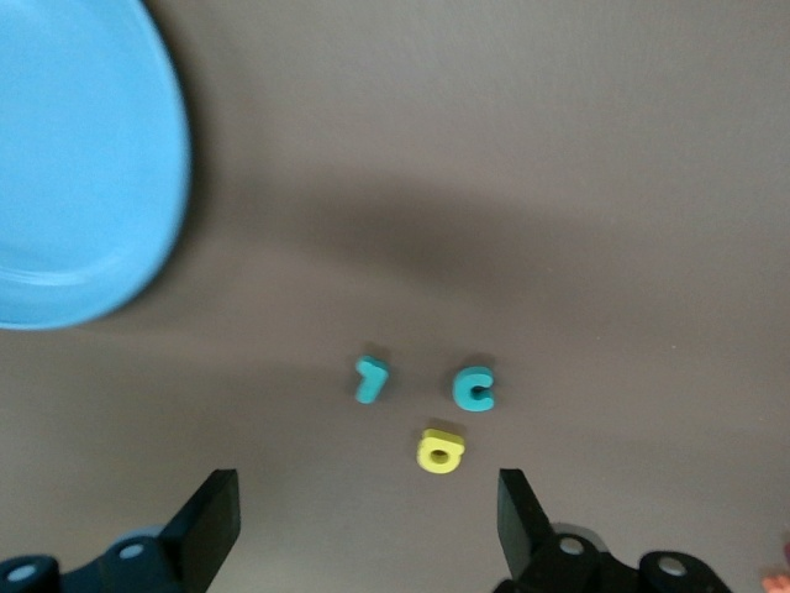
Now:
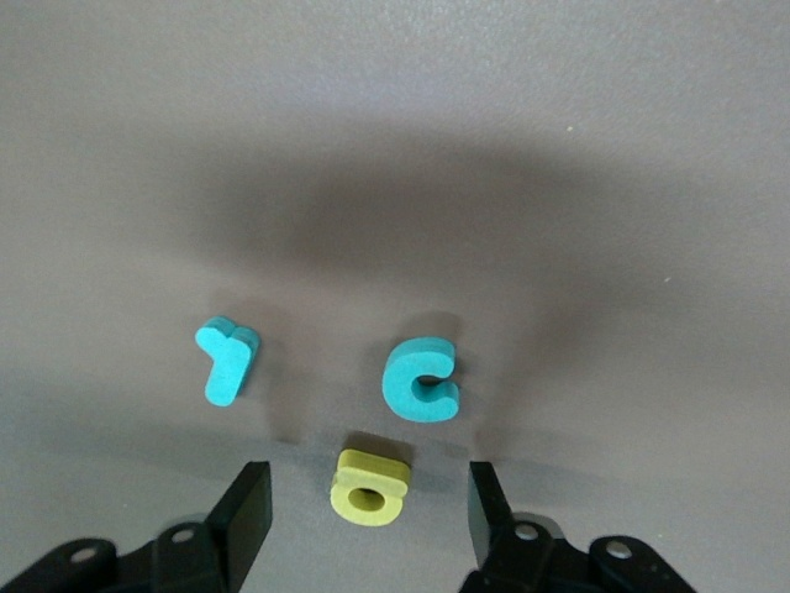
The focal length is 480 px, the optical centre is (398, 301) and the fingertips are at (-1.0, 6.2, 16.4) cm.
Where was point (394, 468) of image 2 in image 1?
[456, 438]
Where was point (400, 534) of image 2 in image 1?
[456, 479]
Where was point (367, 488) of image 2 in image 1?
[439, 450]
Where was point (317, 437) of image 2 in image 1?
[414, 421]
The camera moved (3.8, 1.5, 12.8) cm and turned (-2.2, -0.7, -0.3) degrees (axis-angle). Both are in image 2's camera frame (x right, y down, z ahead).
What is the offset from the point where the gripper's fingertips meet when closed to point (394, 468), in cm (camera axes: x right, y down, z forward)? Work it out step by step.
In image 1: (456, 438)
Lens distortion: small
With the camera's turn undone = (456, 438) rotated by (2.2, 0.7, 0.3) degrees = (461, 419)
Parallax in x = 461 - 394 = 67 px
Pixels from centre = 461 - 398 = 63 px
Depth = (focal length * move right - pixels from centre * move ahead) / parallax = (480 * 3.8 - 63 * 12.8) / 67 = (1824 - 806.4) / 67 = 1017.6 / 67 = 15.2 cm
Right of the camera = (x - centre x) * depth / focal length = (394 - 398) * 15.2 / 480 = -0.1 cm
Down from the camera = (y - centre y) * depth / focal length = (468 - 301) * 15.2 / 480 = 5.3 cm
From the fingertips = (right, down, depth) - fingertips = (-0.1, 5.3, 15.2) - (-1.0, 6.2, 16.4) = (0.9, -0.9, -1.2) cm
If I closed now, would that point be between the fingertips? maybe
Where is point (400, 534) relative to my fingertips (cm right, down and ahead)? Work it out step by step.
In image 1: (456, 479)
Lens distortion: small
With the camera's turn undone = (456, 479) rotated by (2.2, 0.7, 0.3) degrees = (460, 459)
Parallax in y = 459 - 534 = -75 px
Pixels from centre = 459 - 301 = 158 px
Depth = (focal length * move down - pixels from centre * move ahead) / parallax = (480 * 1.5 - 158 * 12.8) / (-75) = (720 - 2022.4) / (-75) = -1302.4 / (-75) = 17.4 cm
Right of the camera = (x - centre x) * depth / focal length = (400 - 398) * 17.4 / 480 = 0.1 cm
Down from the camera = (y - centre y) * depth / focal length = (534 - 301) * 17.4 / 480 = 8.4 cm
From the fingertips = (right, down, depth) - fingertips = (0.1, 8.4, 17.4) - (-1.0, 6.2, 16.4) = (1.1, 2.2, 1.0) cm
If I closed now, would that point be between the fingertips? no
